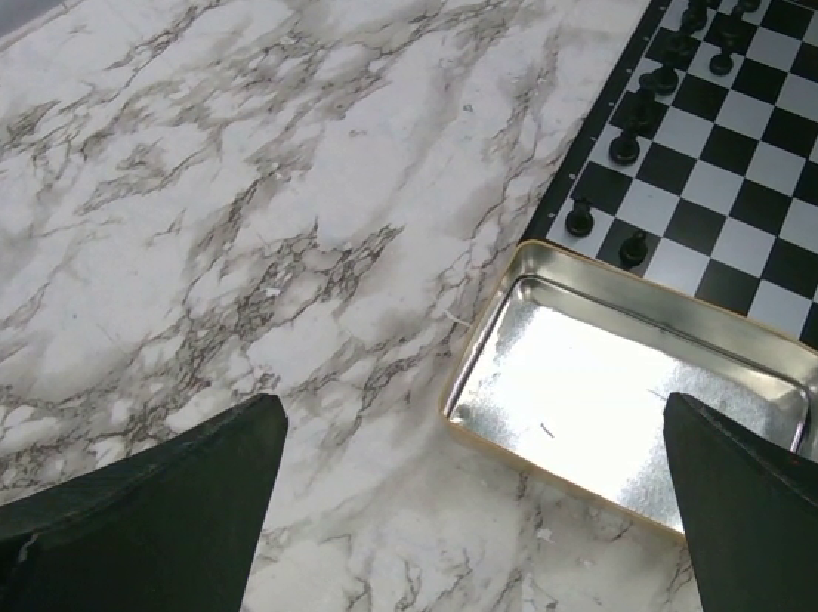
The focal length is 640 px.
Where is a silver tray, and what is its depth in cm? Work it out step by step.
Location: (595, 342)
Edge pixels: (605, 499), (689, 297)
Span in the image = √((689 − 605)² + (499 − 297)²) = 219 px
Actual span ≈ 12.1 cm
Distance = focal length × actual span ÷ span in the image = 640 × 12.1 ÷ 219 = 35.4 cm
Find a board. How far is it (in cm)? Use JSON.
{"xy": [769, 189], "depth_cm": 40.7}
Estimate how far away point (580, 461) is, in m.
0.36
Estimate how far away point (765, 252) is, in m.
0.39
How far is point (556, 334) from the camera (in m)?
0.39
